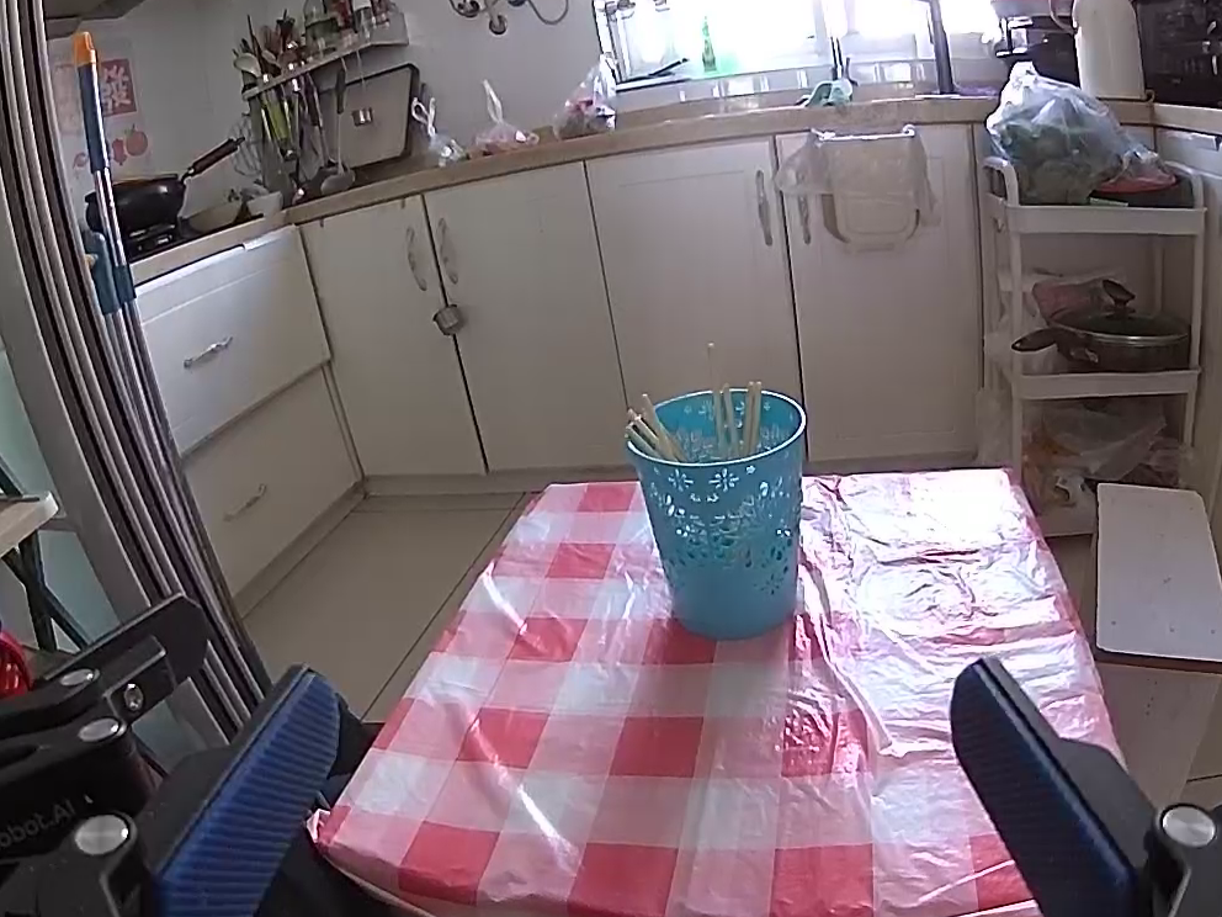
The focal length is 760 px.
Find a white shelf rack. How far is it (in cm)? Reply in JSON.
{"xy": [1011, 223], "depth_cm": 104.0}
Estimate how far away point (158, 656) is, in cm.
12.9
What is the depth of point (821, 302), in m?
1.413
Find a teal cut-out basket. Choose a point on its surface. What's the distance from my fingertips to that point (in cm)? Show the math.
Where the fingertips would meet: pixel (651, 670), depth ≈ 12.9 cm
Teal cut-out basket: pixel (723, 518), depth ≈ 51.4 cm
Forward = object depth − fingertip depth = 51.4 − 12.9 = 38.5 cm
Right of the fingertips ≈ 5.2 cm
Down from the fingertips ≈ 0.2 cm
Straight-line distance = √(forward² + right² + down²) = √(38.5² + 5.2² + 0.2²) = 38.9 cm
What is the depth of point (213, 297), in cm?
132.2
